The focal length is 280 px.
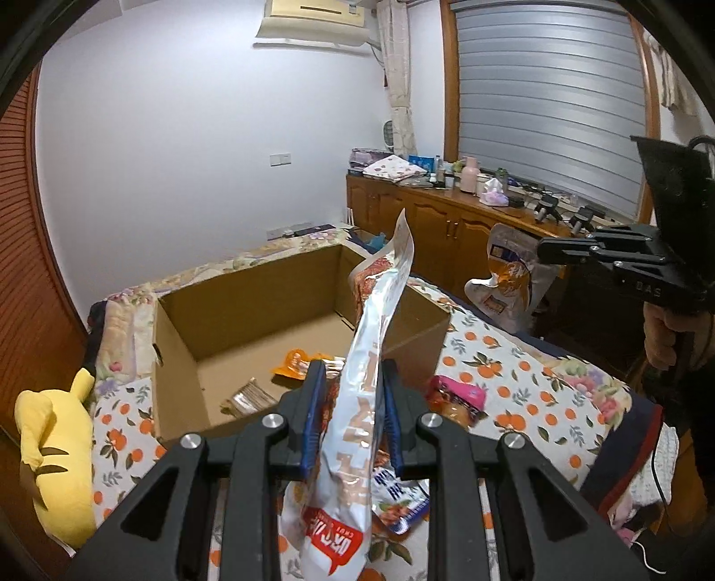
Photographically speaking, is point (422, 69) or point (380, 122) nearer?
point (422, 69)

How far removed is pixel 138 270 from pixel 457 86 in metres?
2.740

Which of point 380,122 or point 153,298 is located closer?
point 153,298

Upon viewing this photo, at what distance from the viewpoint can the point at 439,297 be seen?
0.539 meters

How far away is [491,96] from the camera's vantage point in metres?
1.317

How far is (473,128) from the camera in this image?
1.565 m

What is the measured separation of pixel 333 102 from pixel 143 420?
2.374 m

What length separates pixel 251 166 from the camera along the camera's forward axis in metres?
1.788

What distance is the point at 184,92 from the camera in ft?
3.933

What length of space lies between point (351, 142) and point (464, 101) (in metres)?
1.039

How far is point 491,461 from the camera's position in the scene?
0.060 m

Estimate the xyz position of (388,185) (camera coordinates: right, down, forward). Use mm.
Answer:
(239, -812, 1866)

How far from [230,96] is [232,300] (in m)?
1.890

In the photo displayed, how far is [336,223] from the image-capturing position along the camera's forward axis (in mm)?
2467

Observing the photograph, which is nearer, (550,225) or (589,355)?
(589,355)

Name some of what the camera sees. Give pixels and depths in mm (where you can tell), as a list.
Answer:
- pink packet (457, 390): 311 mm
- open cardboard box (250, 291): 394 mm
- yellow plush toy (53, 447)
- wooden cabinet (447, 224): 1552 mm
- tan packet (248, 398): 308 mm
- long silver snack bag (362, 429): 85 mm

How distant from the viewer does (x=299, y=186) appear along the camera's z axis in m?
2.094

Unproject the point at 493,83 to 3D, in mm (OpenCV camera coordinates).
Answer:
(930, -1440, 1252)
